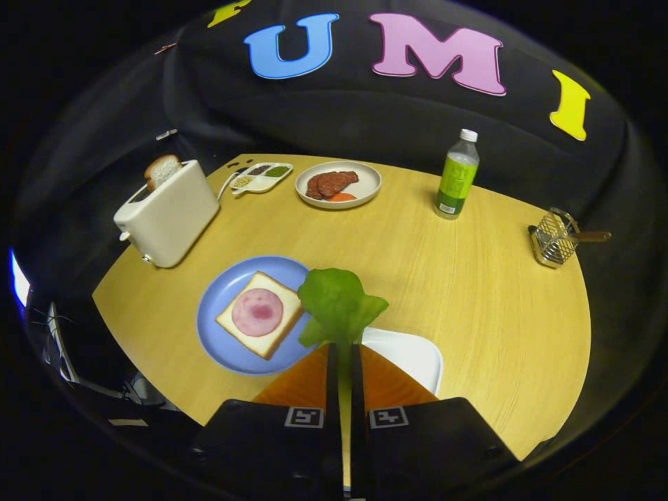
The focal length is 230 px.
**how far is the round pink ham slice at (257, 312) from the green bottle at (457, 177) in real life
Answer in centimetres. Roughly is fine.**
42 cm

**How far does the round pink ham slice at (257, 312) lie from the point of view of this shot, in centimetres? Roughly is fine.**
27 cm

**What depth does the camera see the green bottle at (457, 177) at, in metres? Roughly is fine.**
0.36 m

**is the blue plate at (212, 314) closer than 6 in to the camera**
No

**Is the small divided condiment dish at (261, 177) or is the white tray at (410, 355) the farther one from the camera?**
The small divided condiment dish

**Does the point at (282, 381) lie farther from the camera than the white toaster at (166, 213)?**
No

